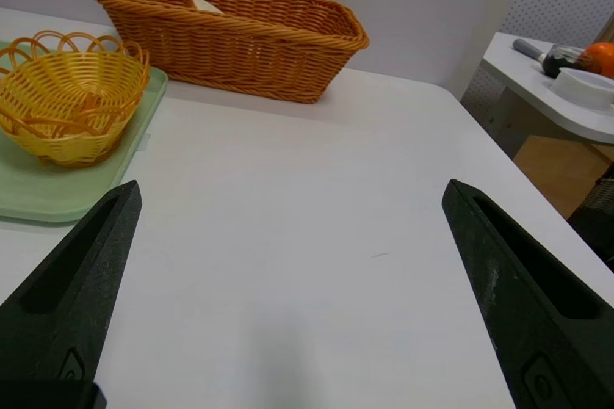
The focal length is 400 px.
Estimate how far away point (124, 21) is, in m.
0.401
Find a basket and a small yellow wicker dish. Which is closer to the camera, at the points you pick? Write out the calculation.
Basket: pixel (268, 49), depth ≈ 41.1 cm
Small yellow wicker dish: pixel (61, 96), depth ≈ 35.1 cm
Compare the depths: 35.1 < 41.1
Closer: small yellow wicker dish
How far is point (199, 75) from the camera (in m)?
0.449
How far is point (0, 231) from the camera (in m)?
0.244
